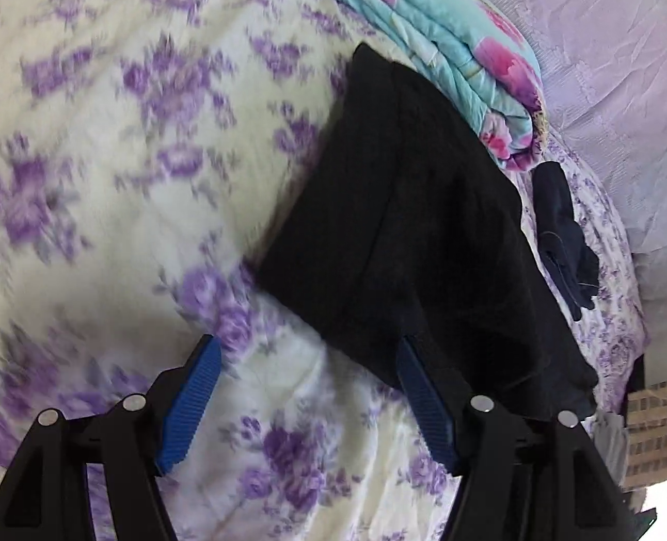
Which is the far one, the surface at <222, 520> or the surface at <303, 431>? The surface at <303, 431> is the more distant one.
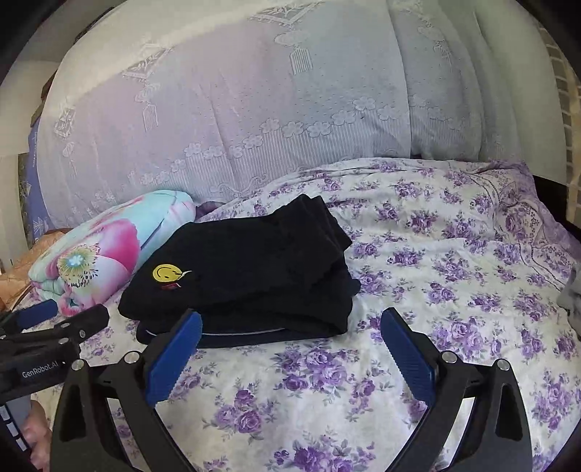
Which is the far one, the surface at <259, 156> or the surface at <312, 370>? The surface at <259, 156> is the more distant one.
